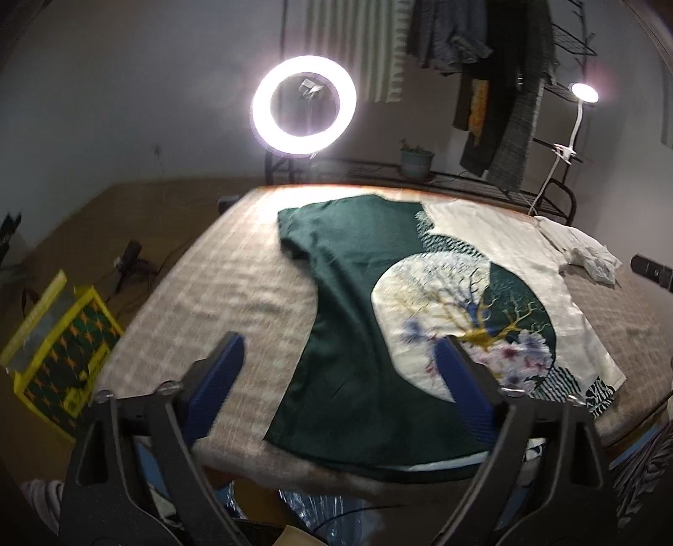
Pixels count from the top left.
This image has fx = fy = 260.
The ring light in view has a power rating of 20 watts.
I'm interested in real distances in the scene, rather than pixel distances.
### How far is it from the spot at (174, 274) over to the spot at (149, 350)? Round it.
16 centimetres

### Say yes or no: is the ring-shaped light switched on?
Yes, it is on

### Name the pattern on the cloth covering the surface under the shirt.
Checked

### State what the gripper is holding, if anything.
Nothing

### What's farther from the viewpoint: the spot at (414, 140) or the green-and-cream tree-print shirt near (379, 303)?
the spot at (414, 140)

### I need to know: is the spot at (462, 379) over 10 centimetres from the camera? True or false?
false

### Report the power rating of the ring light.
The ring light is rated at 20 watts.

### How far from the camera would you say the spot at (259, 127) is? Round it.
50 centimetres

